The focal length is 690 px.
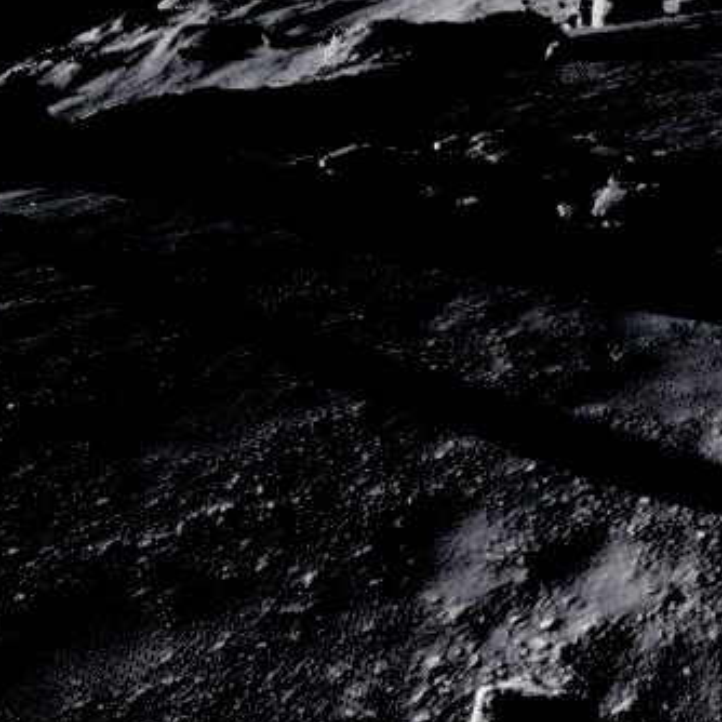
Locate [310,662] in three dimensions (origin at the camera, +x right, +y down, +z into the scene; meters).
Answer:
(-0.27, 1.67, 3.70)

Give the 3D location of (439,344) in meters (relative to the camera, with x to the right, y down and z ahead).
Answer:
(0.85, -0.13, 7.21)

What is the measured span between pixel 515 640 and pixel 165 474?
3.16m

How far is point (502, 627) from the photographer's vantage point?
3665mm

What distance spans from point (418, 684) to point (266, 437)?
2889mm

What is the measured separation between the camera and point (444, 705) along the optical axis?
3278mm

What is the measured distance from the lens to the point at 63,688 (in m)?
3.81

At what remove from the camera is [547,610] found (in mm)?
3701

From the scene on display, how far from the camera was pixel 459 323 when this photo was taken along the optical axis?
7.63 m

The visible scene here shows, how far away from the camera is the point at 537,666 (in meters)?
3.34

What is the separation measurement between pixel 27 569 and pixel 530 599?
3256 millimetres

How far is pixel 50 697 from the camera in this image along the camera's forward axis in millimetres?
3773

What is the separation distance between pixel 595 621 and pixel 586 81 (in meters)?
20.8

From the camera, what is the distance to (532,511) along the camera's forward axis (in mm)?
4565

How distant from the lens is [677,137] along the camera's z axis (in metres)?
14.2

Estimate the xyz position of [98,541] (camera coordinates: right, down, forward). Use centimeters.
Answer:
(-173, 127, 495)

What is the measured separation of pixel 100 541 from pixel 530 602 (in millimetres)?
2952
